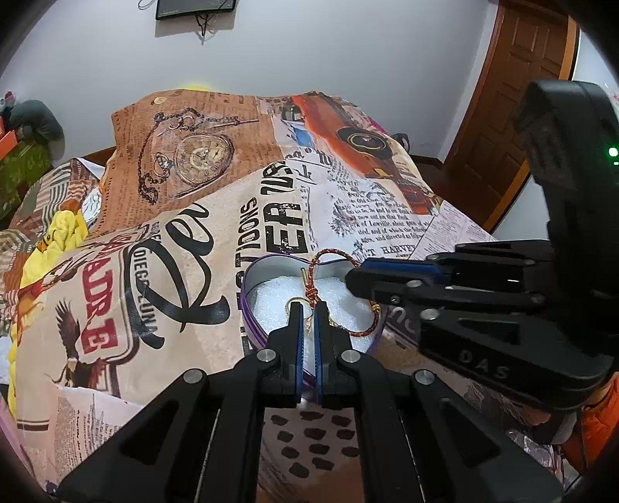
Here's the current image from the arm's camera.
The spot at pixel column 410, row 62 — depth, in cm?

115.3cm

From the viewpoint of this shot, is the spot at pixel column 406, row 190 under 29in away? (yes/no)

yes

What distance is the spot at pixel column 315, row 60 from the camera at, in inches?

41.2in

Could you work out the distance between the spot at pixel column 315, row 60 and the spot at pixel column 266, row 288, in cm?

141.3cm

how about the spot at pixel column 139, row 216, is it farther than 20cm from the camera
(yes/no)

yes

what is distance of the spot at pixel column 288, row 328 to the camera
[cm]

9.7cm

